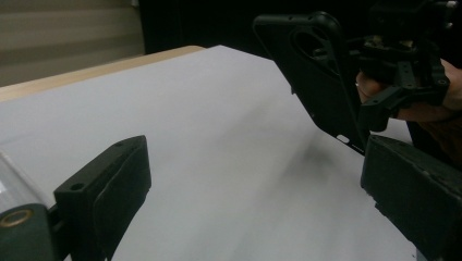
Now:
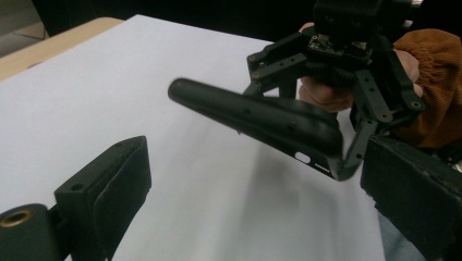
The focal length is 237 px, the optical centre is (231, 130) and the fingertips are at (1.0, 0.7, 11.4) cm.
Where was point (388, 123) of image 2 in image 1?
[411, 90]
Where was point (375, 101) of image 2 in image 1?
[406, 78]
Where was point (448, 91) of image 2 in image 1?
out of view
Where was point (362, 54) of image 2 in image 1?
[405, 49]
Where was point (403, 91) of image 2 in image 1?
[434, 73]
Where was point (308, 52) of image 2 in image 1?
[363, 49]
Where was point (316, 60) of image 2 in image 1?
[368, 55]
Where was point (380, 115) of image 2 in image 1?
[406, 84]
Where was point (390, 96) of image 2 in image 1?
[425, 81]
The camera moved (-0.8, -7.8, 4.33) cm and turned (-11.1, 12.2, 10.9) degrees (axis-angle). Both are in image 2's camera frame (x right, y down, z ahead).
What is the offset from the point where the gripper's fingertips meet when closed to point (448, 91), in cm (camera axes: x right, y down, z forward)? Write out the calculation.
In image 1: out of view, so can't triangulate
Estimated depth: about 25.4 cm
Right of the camera: about 23.5 cm
Down from the camera: about -4.2 cm
Offset = (right, down, depth) - fingertips = (23.5, -4.2, 25.4) - (1.0, 0.7, 11.4) = (22.5, -4.9, 14.0) cm
Would the fingertips close on that exact spot? no
